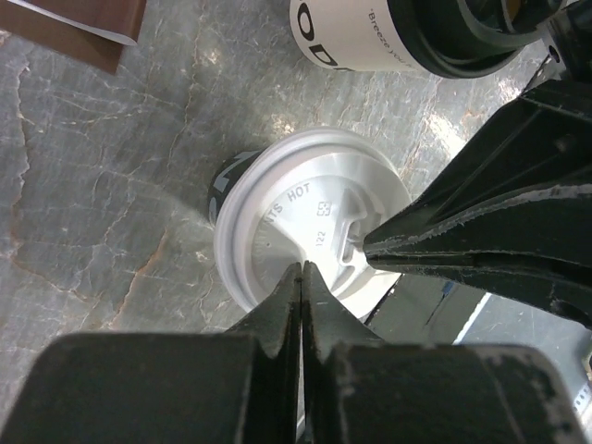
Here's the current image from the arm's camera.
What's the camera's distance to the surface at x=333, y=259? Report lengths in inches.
6.1 inches
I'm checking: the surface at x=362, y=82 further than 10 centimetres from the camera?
yes
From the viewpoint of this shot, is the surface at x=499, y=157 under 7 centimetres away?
no
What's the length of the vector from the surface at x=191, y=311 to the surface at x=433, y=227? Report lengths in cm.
17.8 centimetres
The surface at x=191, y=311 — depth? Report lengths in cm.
23.9 centimetres
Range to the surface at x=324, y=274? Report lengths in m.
0.154 metres
